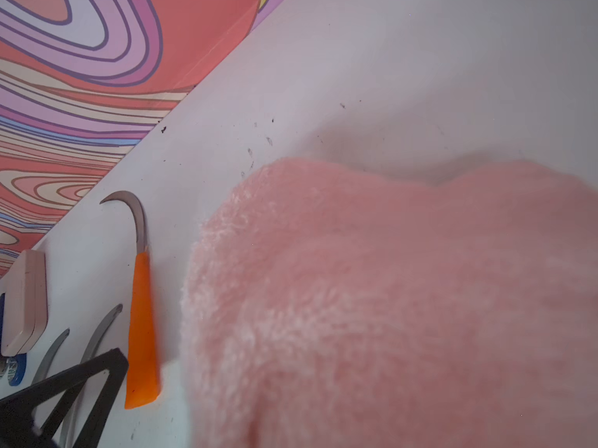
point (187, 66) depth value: 14.2 inches
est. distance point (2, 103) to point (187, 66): 10.0 inches
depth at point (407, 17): 8.7 inches
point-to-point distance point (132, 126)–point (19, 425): 15.4 inches
